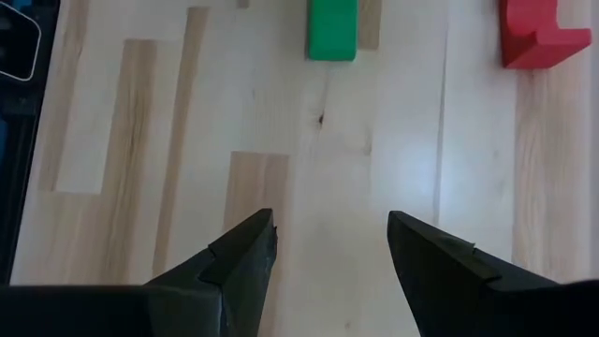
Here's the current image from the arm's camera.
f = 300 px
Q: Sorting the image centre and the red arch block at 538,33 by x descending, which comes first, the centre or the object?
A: The object.
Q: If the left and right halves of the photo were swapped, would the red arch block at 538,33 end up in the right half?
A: No.
